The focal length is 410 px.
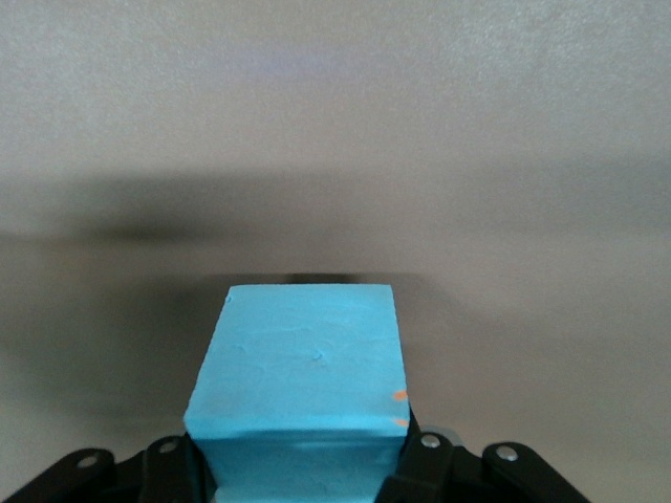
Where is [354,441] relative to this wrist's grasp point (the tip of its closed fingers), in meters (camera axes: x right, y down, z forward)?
(0.016, -0.005, -0.047)

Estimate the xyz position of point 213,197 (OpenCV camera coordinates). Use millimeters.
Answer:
(-53, -24, 173)

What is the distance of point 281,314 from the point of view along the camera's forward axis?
14.9 cm

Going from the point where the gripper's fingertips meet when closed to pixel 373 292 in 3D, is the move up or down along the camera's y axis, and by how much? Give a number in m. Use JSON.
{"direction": "up", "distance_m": 0.044}

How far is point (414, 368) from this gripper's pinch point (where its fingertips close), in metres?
0.057

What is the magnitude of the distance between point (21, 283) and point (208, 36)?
0.148 m

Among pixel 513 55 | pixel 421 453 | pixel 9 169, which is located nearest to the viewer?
pixel 421 453

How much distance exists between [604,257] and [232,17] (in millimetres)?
178

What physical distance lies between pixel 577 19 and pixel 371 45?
0.074m

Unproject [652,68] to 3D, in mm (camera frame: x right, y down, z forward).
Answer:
(115, -68, 148)

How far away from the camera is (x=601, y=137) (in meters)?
0.156

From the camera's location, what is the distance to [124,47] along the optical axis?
15.5 centimetres

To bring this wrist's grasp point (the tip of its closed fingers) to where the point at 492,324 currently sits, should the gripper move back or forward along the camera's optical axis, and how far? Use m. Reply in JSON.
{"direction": "forward", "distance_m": 0.020}

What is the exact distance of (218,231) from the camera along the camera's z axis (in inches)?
7.00

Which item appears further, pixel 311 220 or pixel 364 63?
pixel 311 220

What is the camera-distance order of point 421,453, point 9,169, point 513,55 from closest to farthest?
point 421,453 → point 513,55 → point 9,169

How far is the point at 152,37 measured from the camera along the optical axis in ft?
0.502

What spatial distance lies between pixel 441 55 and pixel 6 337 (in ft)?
0.802

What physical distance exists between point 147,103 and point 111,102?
0.59 inches

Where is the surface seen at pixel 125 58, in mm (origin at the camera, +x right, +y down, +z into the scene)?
(-83, -76, 157)

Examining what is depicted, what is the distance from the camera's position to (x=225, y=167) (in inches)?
6.64

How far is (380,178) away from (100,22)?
0.125 m

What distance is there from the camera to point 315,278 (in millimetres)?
182

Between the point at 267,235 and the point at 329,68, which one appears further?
the point at 267,235

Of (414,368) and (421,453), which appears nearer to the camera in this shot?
(421,453)

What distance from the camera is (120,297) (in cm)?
19.2

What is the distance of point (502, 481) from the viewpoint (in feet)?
0.318
